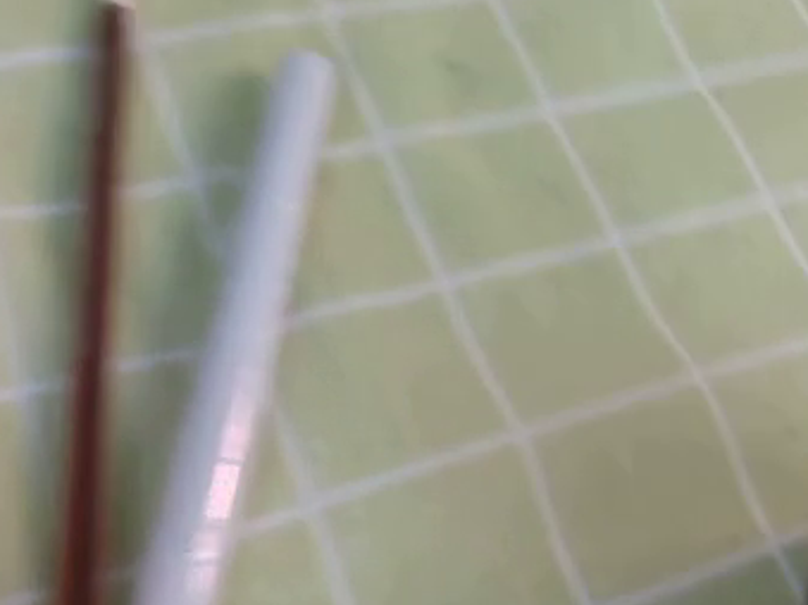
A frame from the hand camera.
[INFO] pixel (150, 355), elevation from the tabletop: 0 mm
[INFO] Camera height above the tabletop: 265 mm
